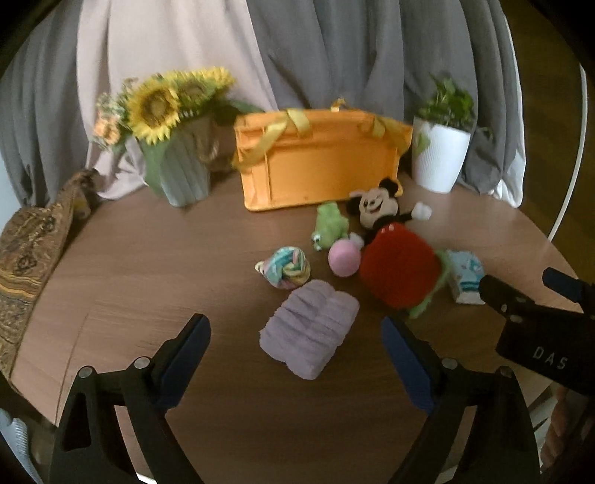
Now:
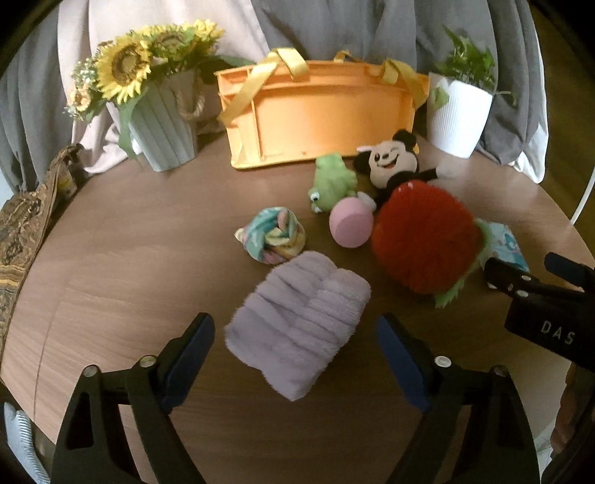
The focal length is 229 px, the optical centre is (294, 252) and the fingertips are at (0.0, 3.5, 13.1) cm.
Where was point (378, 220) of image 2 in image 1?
[365, 255]
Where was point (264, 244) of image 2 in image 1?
[282, 274]
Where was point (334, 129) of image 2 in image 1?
[331, 178]
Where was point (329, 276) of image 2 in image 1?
[330, 295]
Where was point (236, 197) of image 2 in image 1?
[250, 234]
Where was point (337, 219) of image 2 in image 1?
[334, 255]
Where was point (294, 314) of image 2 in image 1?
[309, 320]
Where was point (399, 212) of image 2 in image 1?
[379, 251]
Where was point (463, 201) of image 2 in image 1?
[427, 239]
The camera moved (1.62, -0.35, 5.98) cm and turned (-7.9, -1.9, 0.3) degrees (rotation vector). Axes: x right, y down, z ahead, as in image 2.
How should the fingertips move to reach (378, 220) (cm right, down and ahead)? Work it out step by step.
Same point in image 1: (365, 255)
Lens distortion: small
With the camera's turn undone = (365, 255) rotated by (7.9, 1.9, -0.3) degrees = (374, 223)
Shift in x = 374 - 378 = -4 px, too small to triangulate
Depth ≈ 14.8 cm
Right of the camera ≈ 5.7 cm
Down from the camera ≈ -2.2 cm
Offset = (right, down, depth) - fingertips = (5.7, -2.2, 14.8) - (0.0, 3.5, 13.1) = (5.7, -5.7, 1.7) cm
Between the fingers? no
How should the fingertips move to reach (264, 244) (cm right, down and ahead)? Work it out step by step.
Same point in image 1: (282, 274)
Lens distortion: small
With the camera's turn undone = (282, 274) rotated by (7.9, 1.9, -0.3) degrees = (290, 242)
Shift in x = 290 - 264 = 26 px
Pixels from centre = 290 - 294 = -4 px
Depth = (focal length · move right - pixels from centre · move ahead) / shift = (229 · 1.62 - (-4) · 5.98) / 26 = (370.98 - (-23.92)) / 26 = 394.9 / 26 = 15.2 cm
Right of the camera = (x - centre x) · depth / focal length = (264 - 294) · 15.2 / 229 = -2.0 cm
Down from the camera = (y - centre y) · depth / focal length = (244 - 252) · 15.2 / 229 = -0.5 cm
Offset = (right, down, depth) - fingertips = (-2.0, -0.5, 15.2) - (0.0, 3.5, 13.1) = (-2.0, -4.0, 2.1) cm
Between the fingers? no
